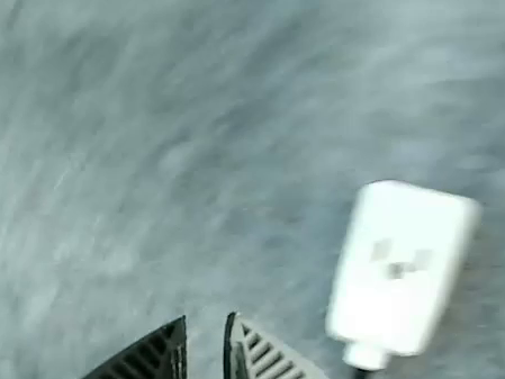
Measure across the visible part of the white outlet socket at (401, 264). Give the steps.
Actual size ~ 5.7 cm
Edge pixels: (371, 371), (423, 188)
Size in the image = sqrt((423 - 371)**2 + (371 - 188)**2) = 190 px
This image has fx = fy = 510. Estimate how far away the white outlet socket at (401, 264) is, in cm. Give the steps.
Depth = focal length * actual size / size in the image = 510 * 5.7 / 190 = 15.3 cm
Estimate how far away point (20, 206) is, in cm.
19.7
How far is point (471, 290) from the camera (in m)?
0.164
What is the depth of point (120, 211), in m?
0.188
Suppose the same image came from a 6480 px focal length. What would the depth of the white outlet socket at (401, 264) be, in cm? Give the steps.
Depth = focal length * actual size / size in the image = 6480 * 5.7 / 190 = 194.4 cm
